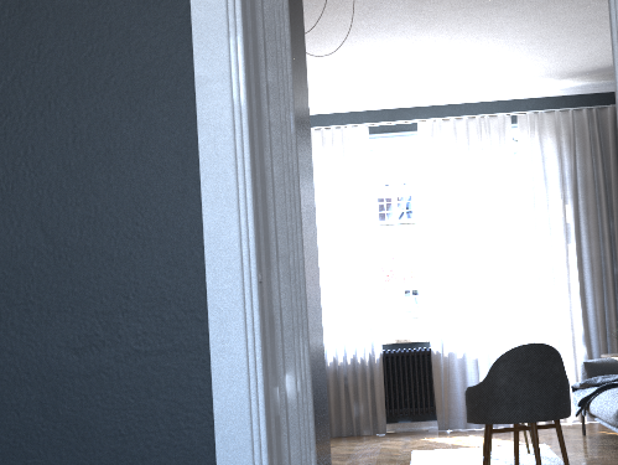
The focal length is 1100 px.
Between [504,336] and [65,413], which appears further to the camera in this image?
[504,336]

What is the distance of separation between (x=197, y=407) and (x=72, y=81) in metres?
0.76

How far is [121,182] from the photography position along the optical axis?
241 cm

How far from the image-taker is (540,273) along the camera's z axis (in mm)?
9622

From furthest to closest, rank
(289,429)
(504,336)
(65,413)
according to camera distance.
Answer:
(504,336) → (289,429) → (65,413)

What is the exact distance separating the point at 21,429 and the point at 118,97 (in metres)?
0.75

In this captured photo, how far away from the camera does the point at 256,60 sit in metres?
3.24

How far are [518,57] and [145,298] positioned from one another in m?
6.74

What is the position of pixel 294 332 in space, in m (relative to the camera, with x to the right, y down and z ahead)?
(-0.04, 0.30, 3.26)

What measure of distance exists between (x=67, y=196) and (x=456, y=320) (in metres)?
7.53

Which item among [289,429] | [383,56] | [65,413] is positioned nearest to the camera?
[65,413]

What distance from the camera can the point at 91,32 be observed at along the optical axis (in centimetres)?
244

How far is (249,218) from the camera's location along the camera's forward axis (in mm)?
2371

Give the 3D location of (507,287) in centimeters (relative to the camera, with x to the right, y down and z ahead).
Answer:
(176, 48, 967)

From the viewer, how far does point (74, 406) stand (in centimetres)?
238

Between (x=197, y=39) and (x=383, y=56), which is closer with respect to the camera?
(x=197, y=39)

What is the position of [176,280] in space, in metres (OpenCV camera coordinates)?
(-0.28, 0.10, 2.38)

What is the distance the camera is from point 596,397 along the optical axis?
25.3ft

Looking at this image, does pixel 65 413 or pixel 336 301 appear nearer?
pixel 65 413

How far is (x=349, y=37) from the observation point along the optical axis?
25.5 ft

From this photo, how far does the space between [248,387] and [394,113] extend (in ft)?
26.1

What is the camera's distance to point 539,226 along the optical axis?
9653mm

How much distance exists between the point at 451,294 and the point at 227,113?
7515 mm
